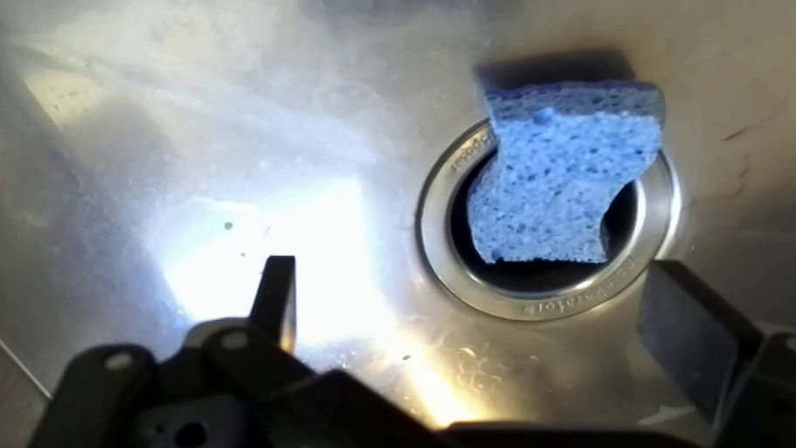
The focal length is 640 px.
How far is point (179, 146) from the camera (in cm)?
28.5
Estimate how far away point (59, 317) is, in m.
0.333
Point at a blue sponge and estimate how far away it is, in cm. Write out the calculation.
Position in the image: (577, 129)
Edge pixels: (481, 171), (644, 171)
Apparent size = 644 − 481 = 163 px
Real size ≈ 6.8 cm
Distance from the camera = focal length × real size / apparent size = 640 × 6.8 / 163 = 26.7 cm
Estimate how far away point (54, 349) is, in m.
0.343
